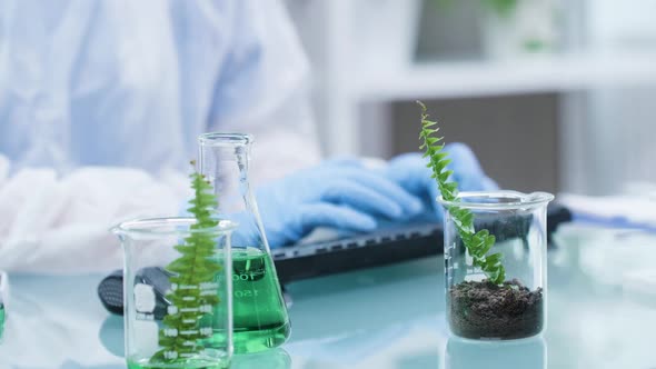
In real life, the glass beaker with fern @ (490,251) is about 17 cm long.
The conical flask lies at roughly 91 cm from the camera.
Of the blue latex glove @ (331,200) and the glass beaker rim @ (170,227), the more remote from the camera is the blue latex glove.
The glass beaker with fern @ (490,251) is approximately 7 cm in width.
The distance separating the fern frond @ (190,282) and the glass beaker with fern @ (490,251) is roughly 23 cm.
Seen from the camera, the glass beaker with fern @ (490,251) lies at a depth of 94 cm.
